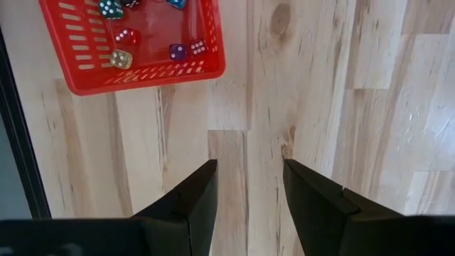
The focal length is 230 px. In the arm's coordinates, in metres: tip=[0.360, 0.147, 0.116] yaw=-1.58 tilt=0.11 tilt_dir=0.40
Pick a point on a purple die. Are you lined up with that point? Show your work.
Purple die: at (178, 49)
Spot straight below the gripper: (248, 114)
Error right in the image ≈ -0.063 m
Error up in the image ≈ 0.059 m
Image right, in the arm's axes = (cos(yaw), sin(yaw)) = (cos(-1.58), sin(-1.58)) = (-0.009, -1.000)
Image up, in the arm's axes = (-sin(yaw), cos(yaw)) = (1.000, -0.009)
Move = error right × image right + error up × image up = -0.063 × (-0.009, -1.000) + 0.059 × (1.000, -0.009) = (0.060, 0.062) m
Target = tip + move = (0.360, 0.147) + (0.060, 0.062) = (0.420, 0.209) m
Distance to move = √(0.060² + 0.062²) = 0.086 m
Lined up (within 0.02 m)? 0.086 ≥ 0.02, so no
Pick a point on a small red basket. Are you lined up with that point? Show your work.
Small red basket: at (166, 25)
Spot straight below the gripper: (248, 114)
Error right in the image ≈ -0.074 m
Error up in the image ≈ 0.080 m
Image right, in the arm's axes = (cos(yaw), sin(yaw)) = (cos(-1.58), sin(-1.58)) = (-0.009, -1.000)
Image up, in the arm's axes = (-sin(yaw), cos(yaw)) = (1.000, -0.009)
Move = error right × image right + error up × image up = -0.074 × (-0.009, -1.000) + 0.080 × (1.000, -0.009) = (0.081, 0.073) m
Target = tip + move = (0.360, 0.147) + (0.081, 0.073) = (0.441, 0.220) m
Distance to move = √(0.081² + 0.073²) = 0.109 m
Lined up (within 0.02 m)? 0.109 ≥ 0.02, so no
